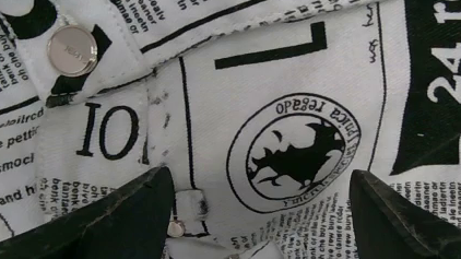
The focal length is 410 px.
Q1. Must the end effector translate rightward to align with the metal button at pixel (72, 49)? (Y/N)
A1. N

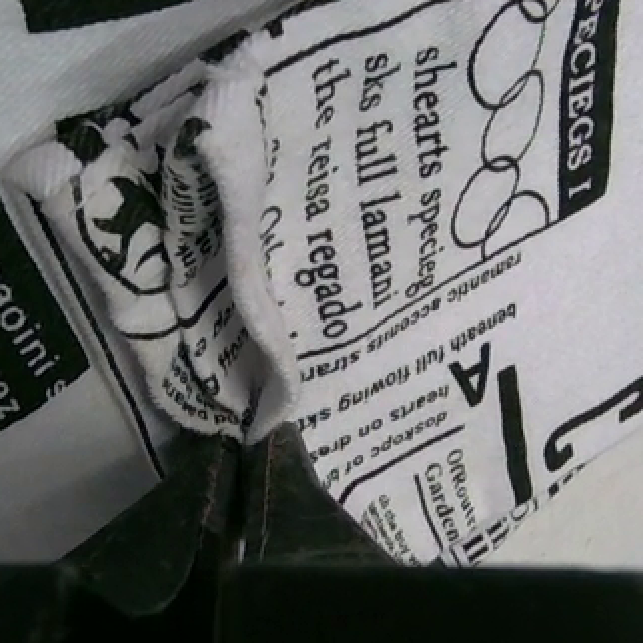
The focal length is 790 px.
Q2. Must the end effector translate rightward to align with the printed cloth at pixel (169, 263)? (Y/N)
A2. N

